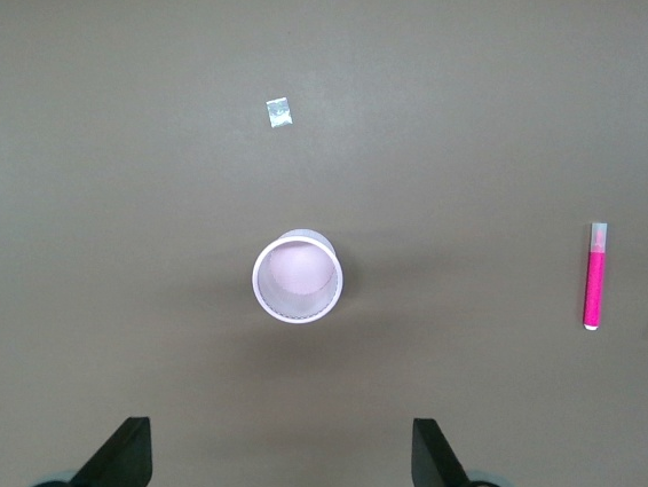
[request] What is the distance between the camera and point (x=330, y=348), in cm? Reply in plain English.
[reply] From the viewpoint of this photo, point (x=330, y=348) is 55.4 centimeters away.
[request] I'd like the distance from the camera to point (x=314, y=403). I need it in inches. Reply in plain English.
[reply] From the viewpoint of this photo, point (x=314, y=403) is 22.2 inches away.
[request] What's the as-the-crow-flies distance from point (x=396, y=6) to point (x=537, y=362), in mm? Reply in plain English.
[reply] distance from point (x=396, y=6) to point (x=537, y=362) is roughly 457 millimeters
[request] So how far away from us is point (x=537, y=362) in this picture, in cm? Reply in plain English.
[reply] Point (x=537, y=362) appears at a camera distance of 56.0 centimeters.
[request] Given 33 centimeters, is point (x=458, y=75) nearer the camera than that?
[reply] No
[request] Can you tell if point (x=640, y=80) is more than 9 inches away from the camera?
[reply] Yes
